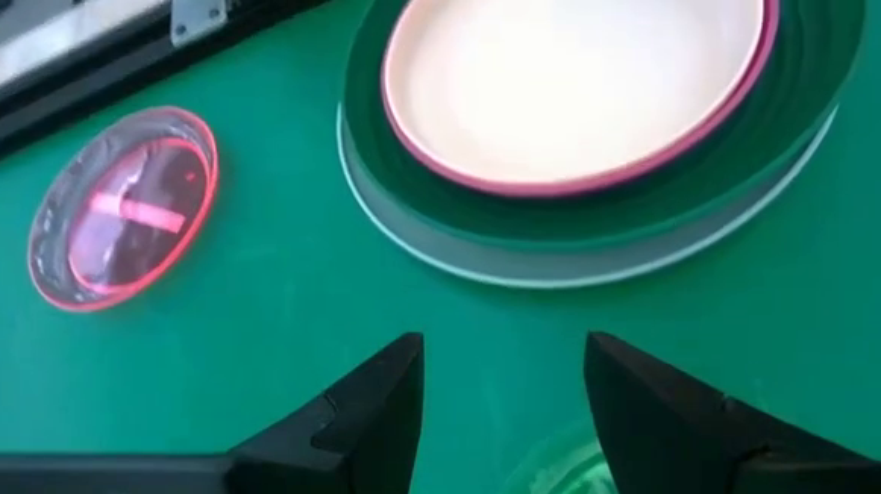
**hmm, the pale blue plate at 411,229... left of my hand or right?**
Left, that's it.

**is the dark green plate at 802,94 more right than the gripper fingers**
yes

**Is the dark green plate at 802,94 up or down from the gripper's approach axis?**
Move the gripper up.

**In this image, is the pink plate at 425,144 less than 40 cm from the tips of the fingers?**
yes

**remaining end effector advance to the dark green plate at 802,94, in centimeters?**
11.5 cm or so.

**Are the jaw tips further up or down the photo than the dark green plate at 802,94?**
The jaw tips are further down in the photo.

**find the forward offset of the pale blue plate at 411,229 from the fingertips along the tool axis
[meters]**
Estimated 0.141 m.

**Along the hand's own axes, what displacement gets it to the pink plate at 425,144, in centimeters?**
Move 2.8 cm left, 3.6 cm up and 14.7 cm forward.

